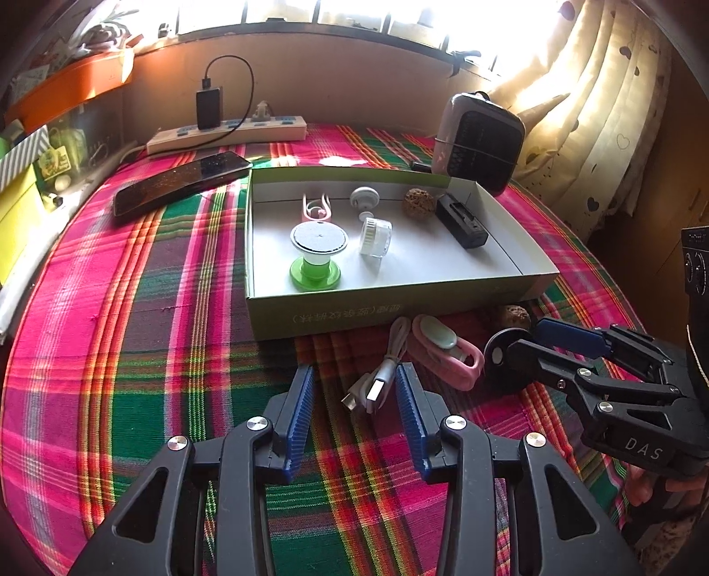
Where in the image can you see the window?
[355, 13]

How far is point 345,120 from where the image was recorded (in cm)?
47.8

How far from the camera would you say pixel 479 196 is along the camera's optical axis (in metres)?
0.266

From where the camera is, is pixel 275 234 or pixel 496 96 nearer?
pixel 275 234

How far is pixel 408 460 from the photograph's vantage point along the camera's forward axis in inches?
4.55

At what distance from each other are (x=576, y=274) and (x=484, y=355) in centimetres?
25.3

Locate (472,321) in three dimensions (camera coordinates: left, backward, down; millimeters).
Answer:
(-83, -180, 14)

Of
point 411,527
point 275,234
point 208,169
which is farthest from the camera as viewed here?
point 208,169

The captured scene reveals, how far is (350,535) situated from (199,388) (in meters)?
0.103

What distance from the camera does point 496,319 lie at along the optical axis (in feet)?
0.542

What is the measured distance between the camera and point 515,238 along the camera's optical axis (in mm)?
232

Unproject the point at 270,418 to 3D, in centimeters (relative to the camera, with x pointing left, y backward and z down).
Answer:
(2.8, -8.2, 3.9)

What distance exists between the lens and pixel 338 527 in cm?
9.0

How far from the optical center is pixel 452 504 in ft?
0.162

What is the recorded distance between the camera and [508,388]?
0.140 m

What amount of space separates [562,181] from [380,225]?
29.13 inches

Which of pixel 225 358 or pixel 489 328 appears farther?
pixel 489 328

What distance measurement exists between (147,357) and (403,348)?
14.8 centimetres
